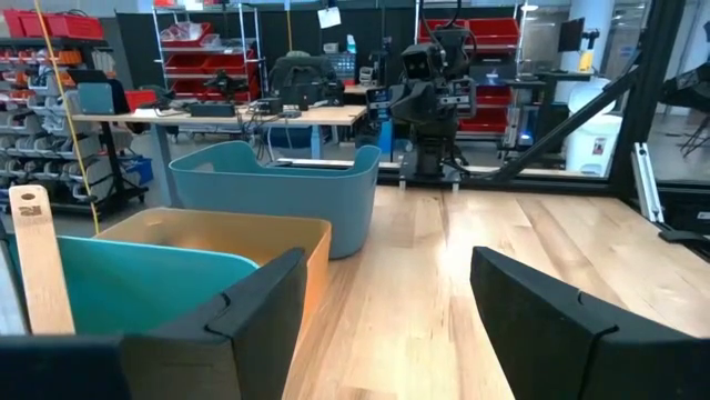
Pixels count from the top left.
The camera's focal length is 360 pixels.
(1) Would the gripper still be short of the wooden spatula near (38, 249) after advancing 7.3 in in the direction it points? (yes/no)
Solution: no
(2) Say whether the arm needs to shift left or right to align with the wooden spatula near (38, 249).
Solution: left
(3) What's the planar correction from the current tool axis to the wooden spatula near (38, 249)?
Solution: left 9.3 in; down 2.4 in
